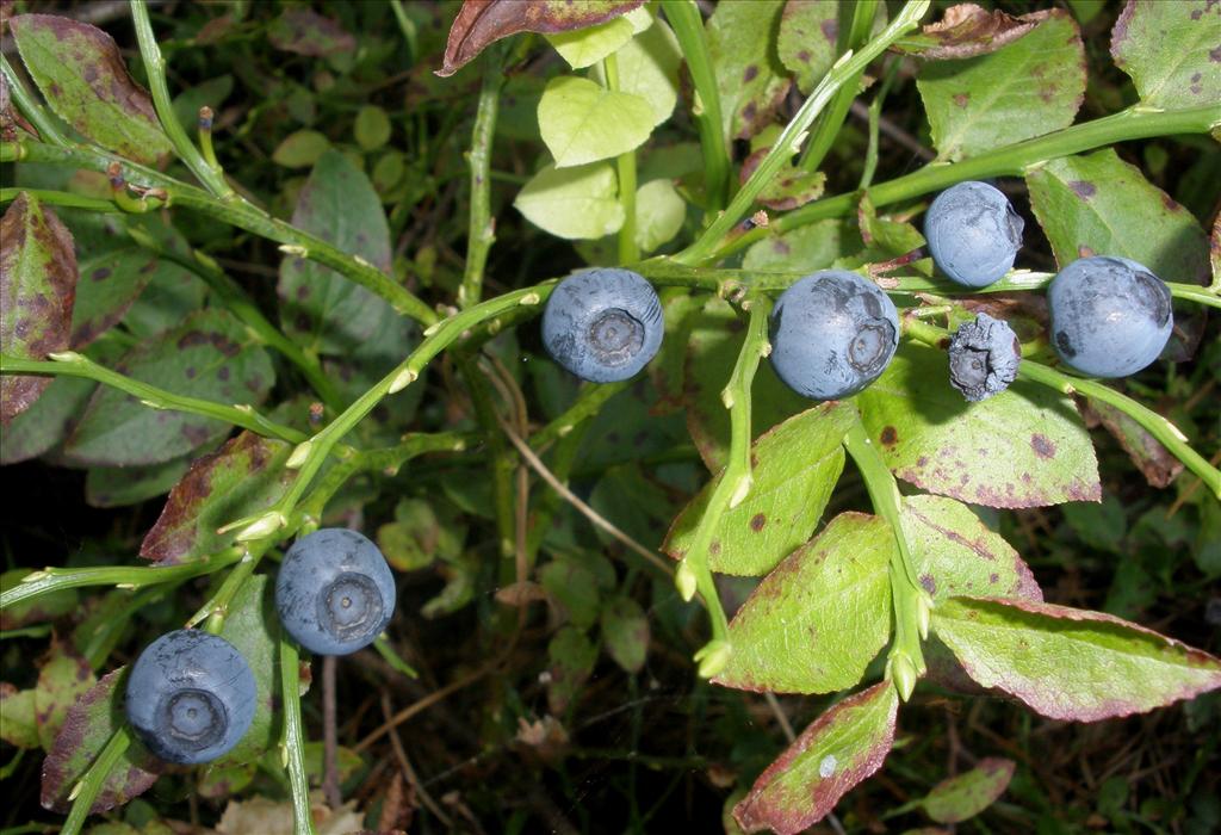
> Which of these two is further from the camera: the ripe blue berry @ (832, 334), the green stem @ (235, 218)?
[A] the green stem
[B] the ripe blue berry
[A]
> Say how far the green stem @ (235, 218) is from the ripe blue berry @ (832, 334).
[A] 0.14m
[B] 0.02m
[C] 0.04m
[D] 0.08m
[C]
> Tell me the distance from the camera to the green leaf @ (978, 437).
[A] 0.20m
[B] 0.10m
[C] 0.05m
[B]
> What's the distance from my viewpoint to the spot at pixel (1105, 632)?
[A] 0.09m
[B] 0.05m
[A]
> From the camera, how far is the spot at pixel (13, 144)?
[A] 0.03m
[B] 0.10m
[C] 0.05m
[D] 0.07m
[B]
> How far from the camera would you say the blueberry @ (191, 696) is?
[A] 0.05m
[B] 0.10m
[B]
